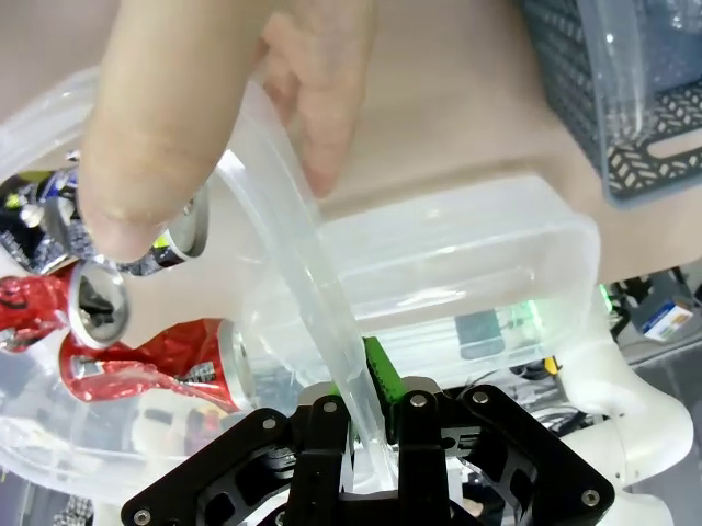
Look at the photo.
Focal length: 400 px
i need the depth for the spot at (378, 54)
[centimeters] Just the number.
27.9

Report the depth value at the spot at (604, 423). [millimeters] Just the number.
466

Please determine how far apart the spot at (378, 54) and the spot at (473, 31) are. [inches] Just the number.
3.1

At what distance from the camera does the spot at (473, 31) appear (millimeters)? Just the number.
261

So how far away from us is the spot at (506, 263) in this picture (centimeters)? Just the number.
44.3

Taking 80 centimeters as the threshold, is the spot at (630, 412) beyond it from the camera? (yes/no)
No.

